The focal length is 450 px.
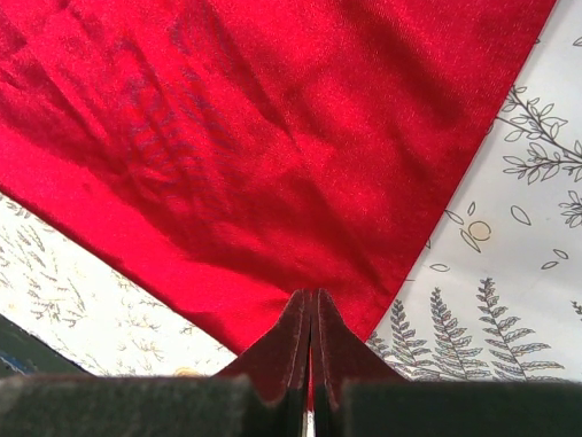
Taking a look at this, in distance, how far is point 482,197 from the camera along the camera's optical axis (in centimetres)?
14.4

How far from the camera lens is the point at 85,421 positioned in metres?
0.032

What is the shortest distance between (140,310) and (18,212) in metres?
0.104

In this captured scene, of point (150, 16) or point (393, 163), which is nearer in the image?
point (393, 163)

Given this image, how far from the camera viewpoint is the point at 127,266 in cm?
26.4

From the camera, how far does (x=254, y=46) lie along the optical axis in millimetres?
161

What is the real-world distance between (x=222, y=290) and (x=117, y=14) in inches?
5.11

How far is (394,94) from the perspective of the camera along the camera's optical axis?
143 mm

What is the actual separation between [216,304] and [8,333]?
0.920 ft

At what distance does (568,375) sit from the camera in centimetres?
15.5

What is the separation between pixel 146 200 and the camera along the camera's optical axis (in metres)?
0.227

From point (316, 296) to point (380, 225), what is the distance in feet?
0.146

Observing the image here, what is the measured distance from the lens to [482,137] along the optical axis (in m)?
0.136

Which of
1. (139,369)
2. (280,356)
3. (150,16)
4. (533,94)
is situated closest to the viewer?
(280,356)

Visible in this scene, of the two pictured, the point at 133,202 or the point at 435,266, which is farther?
the point at 133,202

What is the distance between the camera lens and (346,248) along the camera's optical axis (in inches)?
6.98

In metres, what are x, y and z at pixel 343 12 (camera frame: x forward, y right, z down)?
(0.141, 0.016, -0.063)

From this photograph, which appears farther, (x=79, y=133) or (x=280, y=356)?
(x=79, y=133)

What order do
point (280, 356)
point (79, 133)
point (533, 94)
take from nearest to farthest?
point (280, 356)
point (533, 94)
point (79, 133)

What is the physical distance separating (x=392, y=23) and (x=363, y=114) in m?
0.029

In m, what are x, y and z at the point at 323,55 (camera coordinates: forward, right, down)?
(0.149, 0.011, -0.053)

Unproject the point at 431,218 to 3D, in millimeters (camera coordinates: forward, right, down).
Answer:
(155, 49, 0)
